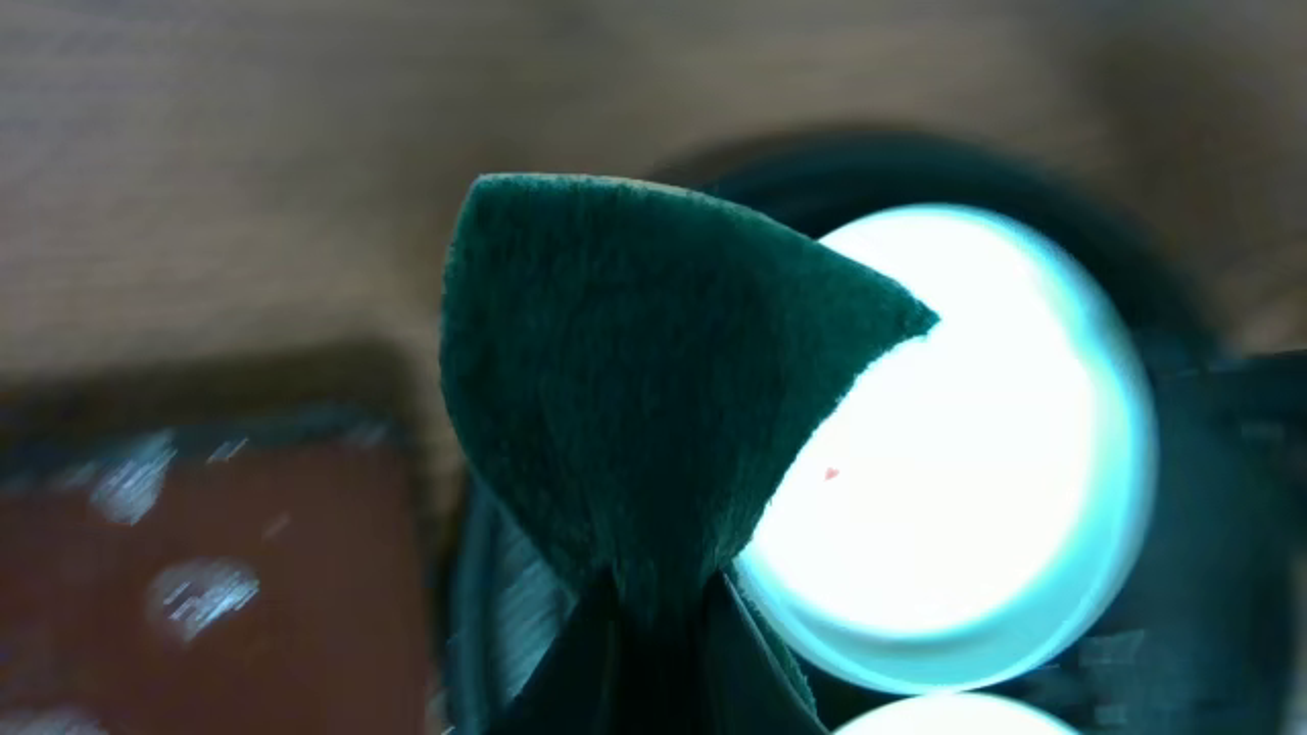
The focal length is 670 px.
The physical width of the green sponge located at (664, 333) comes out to 0.058 meters.
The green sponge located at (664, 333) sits 0.088 meters from the camera.
